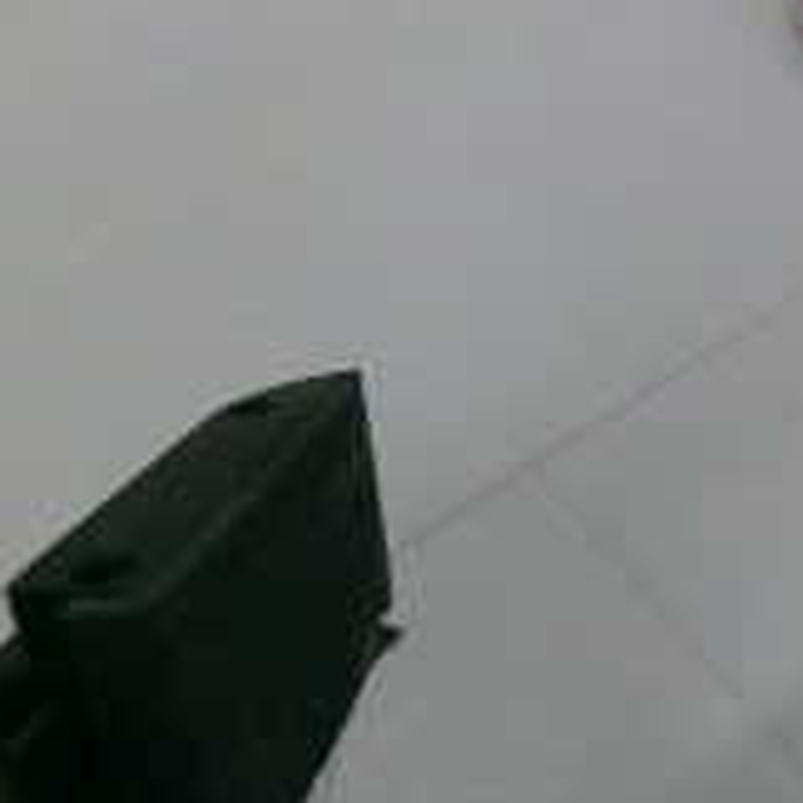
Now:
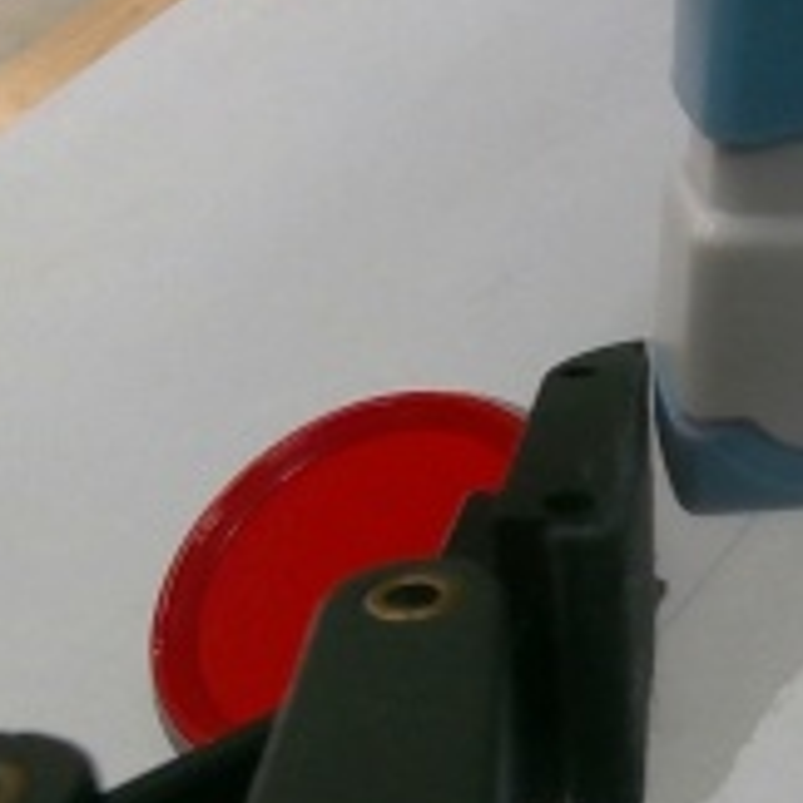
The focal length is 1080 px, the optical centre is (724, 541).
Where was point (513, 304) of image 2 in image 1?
out of view
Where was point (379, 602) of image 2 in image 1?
on the gripper
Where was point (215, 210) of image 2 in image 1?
out of view
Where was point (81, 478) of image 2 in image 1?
out of view
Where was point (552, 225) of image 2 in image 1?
out of view
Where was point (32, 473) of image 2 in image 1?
out of view
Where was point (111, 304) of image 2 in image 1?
out of view
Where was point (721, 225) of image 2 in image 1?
out of view
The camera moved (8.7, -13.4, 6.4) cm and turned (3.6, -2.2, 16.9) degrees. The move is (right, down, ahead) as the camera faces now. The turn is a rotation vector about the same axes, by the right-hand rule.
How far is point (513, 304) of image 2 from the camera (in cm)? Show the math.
In image 1: out of view, so can't triangulate
Estimated depth: about 23.1 cm
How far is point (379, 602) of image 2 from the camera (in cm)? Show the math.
In image 1: it moves with the camera, so can't triangulate
Estimated depth: about 7.5 cm
